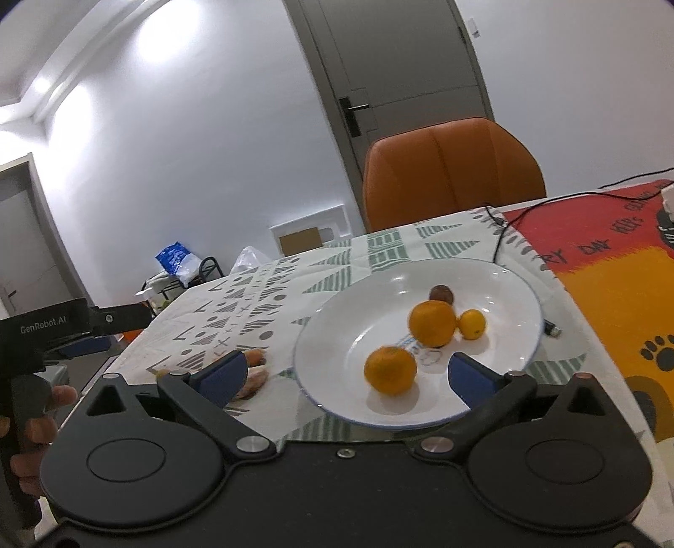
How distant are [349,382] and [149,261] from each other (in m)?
2.323

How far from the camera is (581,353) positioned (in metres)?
0.183

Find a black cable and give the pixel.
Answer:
(501, 236)

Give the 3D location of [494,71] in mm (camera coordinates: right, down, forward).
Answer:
(719, -1003, 1155)

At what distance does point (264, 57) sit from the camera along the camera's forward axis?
1.382 metres

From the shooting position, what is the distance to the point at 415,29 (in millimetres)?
1249

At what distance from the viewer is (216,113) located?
5.056 ft

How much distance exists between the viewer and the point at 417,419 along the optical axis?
16.8 cm

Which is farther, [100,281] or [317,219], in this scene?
[100,281]

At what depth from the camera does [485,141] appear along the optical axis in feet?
2.300

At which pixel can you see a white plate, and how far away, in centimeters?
[337, 337], 29.1 centimeters

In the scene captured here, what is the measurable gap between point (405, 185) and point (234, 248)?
1.463 m

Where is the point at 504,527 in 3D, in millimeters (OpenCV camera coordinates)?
(25, 39, 33)

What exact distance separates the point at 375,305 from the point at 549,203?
39.0cm

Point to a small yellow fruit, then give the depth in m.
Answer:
(472, 323), 0.236 m

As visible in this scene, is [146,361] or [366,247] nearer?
[146,361]

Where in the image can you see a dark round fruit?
[441,294]

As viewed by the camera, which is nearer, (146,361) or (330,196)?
(146,361)

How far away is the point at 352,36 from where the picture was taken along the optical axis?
1304mm

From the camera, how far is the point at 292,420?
9.29 inches

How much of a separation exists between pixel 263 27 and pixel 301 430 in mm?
1903
